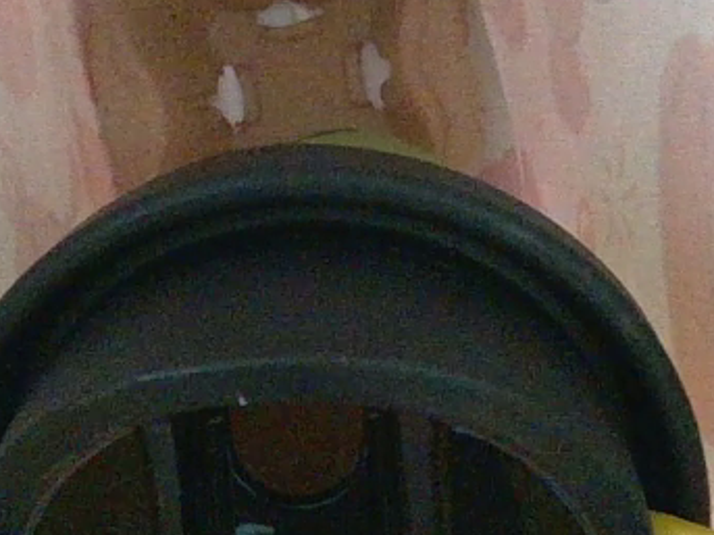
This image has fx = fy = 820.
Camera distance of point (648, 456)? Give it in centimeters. 8.8
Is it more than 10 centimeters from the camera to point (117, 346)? no
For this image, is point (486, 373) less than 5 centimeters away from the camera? no
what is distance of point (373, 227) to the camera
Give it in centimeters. 7.8
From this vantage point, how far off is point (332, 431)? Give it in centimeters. 8.2
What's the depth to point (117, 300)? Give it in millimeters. 76
